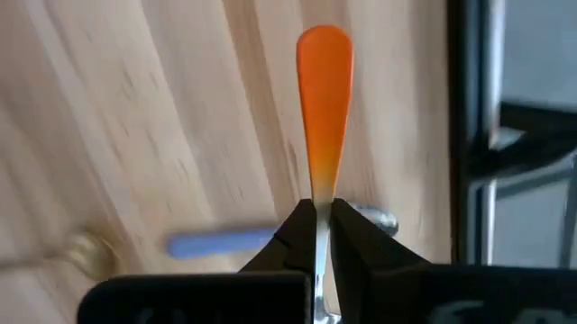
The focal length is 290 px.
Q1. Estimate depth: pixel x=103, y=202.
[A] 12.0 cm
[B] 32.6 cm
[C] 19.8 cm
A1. C

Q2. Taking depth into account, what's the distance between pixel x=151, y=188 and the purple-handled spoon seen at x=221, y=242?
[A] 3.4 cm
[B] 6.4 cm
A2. B

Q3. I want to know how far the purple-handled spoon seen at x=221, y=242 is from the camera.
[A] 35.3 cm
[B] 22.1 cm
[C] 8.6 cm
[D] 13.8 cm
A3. B

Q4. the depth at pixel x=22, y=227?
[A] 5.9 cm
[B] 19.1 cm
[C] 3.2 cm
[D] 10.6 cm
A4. B

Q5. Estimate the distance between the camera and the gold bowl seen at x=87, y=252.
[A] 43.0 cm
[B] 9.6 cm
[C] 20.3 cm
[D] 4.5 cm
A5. C

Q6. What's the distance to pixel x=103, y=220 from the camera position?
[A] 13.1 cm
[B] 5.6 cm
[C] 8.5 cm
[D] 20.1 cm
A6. D

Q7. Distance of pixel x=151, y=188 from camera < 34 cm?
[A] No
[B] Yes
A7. B

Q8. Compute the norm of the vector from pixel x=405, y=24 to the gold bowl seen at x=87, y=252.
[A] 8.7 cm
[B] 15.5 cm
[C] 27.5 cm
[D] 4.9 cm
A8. C

